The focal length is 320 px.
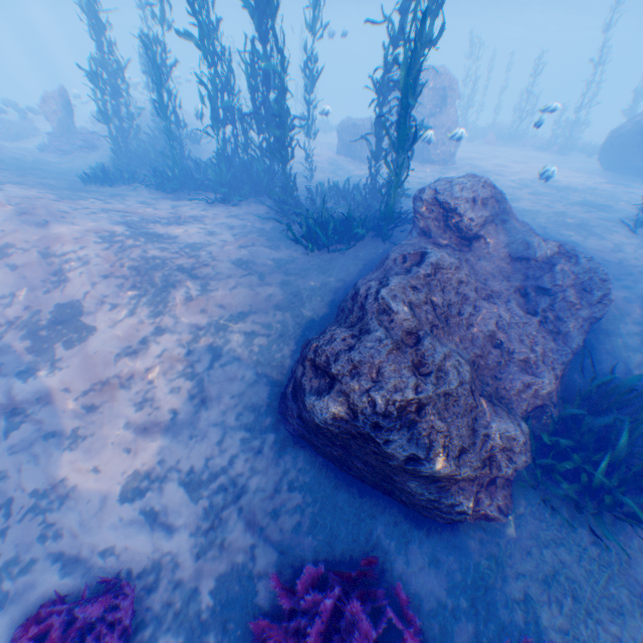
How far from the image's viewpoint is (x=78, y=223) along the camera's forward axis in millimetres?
7438

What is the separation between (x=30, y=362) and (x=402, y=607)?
6769mm

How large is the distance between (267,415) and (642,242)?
11.4 m

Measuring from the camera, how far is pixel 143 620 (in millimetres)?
3973

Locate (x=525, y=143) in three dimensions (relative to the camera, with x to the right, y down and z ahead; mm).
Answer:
(15859, -13833, 24938)

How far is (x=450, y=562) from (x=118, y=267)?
774 centimetres

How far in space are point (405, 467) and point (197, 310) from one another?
4.67 metres

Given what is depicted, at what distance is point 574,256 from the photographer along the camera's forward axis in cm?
603

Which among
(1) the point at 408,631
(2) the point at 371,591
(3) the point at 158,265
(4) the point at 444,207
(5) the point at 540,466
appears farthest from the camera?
(3) the point at 158,265

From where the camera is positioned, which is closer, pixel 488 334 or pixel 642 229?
pixel 488 334

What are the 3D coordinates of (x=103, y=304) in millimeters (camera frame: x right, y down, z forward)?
(-4223, -322, 6242)

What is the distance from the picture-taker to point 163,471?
4.80 m

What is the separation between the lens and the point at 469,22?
51.6 metres

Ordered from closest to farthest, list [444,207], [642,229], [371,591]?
1. [371,591]
2. [444,207]
3. [642,229]

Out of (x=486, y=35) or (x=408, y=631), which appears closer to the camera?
(x=408, y=631)

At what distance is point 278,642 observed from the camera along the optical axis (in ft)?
11.2

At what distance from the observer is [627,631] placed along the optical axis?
11.5 ft

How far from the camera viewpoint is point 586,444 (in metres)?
4.88

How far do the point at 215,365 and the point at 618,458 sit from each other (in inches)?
251

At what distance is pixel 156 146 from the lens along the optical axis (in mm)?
14195

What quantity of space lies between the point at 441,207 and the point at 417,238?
2.50ft

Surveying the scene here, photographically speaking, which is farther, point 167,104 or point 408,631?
point 167,104

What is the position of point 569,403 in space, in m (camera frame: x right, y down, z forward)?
(4.30, 1.42, 5.59)
